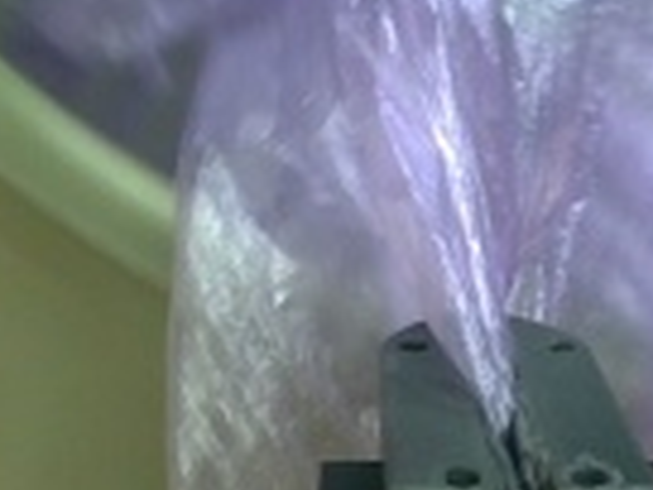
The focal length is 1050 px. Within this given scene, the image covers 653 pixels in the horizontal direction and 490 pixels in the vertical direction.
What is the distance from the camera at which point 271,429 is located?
118mm

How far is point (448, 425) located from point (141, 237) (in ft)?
0.195

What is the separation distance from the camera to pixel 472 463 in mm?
81

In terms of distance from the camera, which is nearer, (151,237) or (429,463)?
(429,463)

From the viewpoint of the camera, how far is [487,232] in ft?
0.380

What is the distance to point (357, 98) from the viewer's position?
0.130 metres

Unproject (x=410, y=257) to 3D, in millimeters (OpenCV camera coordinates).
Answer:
(10, 1, 116)

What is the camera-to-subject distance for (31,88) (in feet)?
0.463

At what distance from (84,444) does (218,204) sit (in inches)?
2.69

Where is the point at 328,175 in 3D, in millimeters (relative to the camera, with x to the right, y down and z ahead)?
(1, -8, 125)

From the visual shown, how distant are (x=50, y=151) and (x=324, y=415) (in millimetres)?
49

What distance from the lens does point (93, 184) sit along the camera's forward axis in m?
0.133

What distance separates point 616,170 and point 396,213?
0.043m

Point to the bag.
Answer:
(501, 396)

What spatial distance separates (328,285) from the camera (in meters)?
0.119

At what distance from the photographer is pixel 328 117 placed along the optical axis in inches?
5.13
